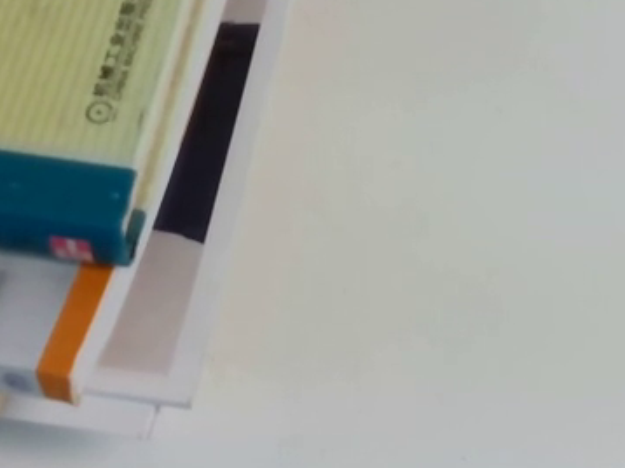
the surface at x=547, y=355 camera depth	0.342 meters
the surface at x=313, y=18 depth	0.415 meters
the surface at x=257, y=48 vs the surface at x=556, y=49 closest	The surface at x=257, y=48
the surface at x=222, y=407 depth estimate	0.337 meters
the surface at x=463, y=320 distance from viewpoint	0.349 meters
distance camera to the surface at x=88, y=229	0.256 meters
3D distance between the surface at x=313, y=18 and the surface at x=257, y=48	0.072 meters
